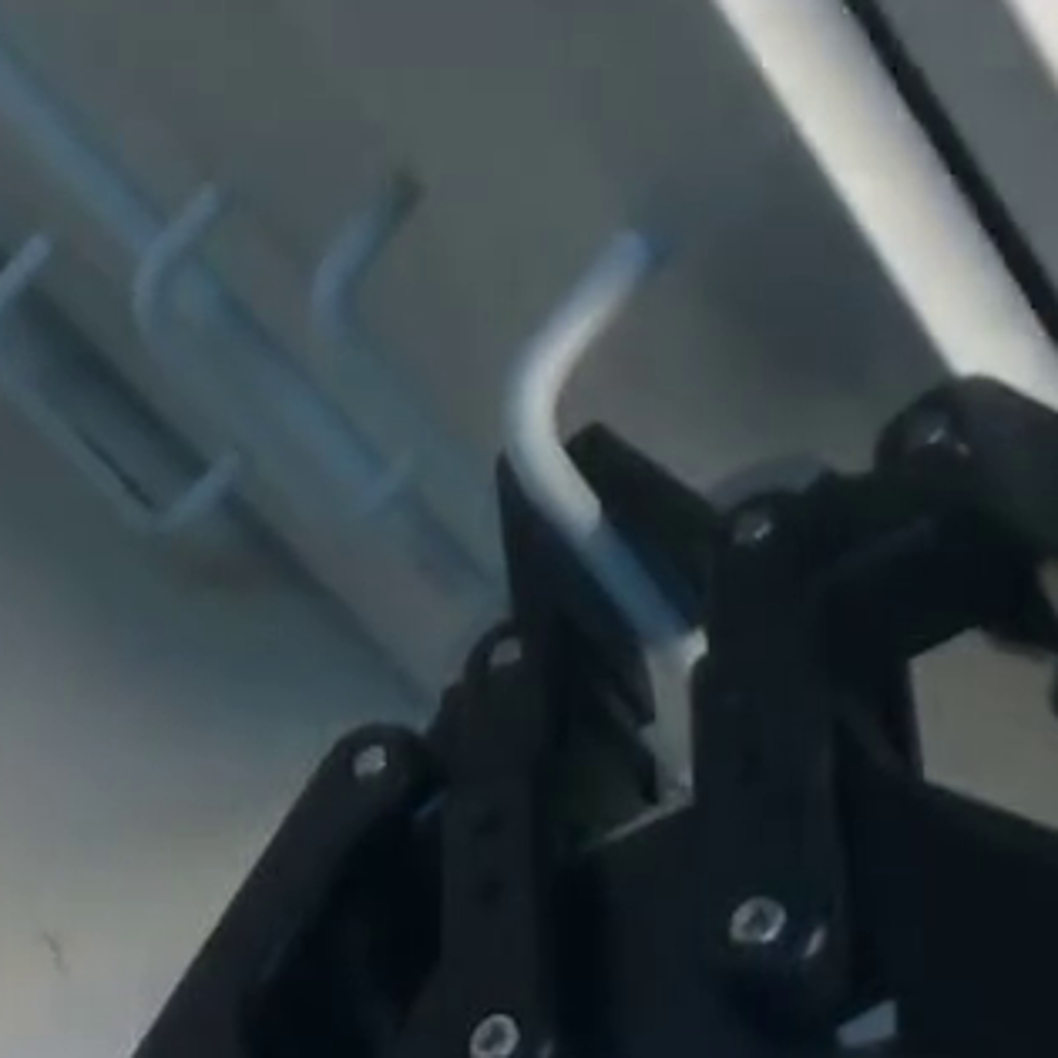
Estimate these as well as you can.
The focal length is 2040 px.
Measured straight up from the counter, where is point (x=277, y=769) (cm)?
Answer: It's 0.0 cm up.
